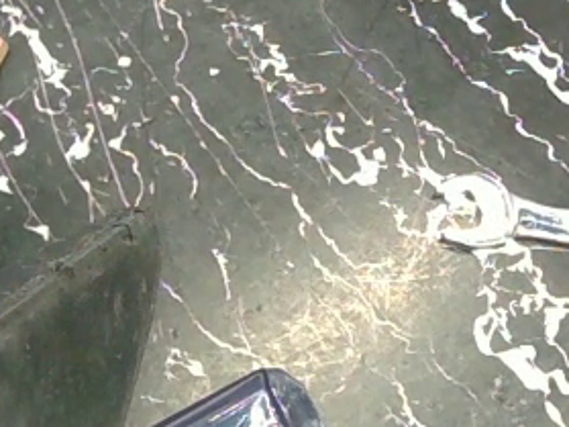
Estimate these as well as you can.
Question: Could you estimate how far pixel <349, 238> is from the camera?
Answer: 47.6 cm.

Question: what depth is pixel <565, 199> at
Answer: 48.7 cm.

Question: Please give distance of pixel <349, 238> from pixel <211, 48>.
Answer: 13.6 cm.

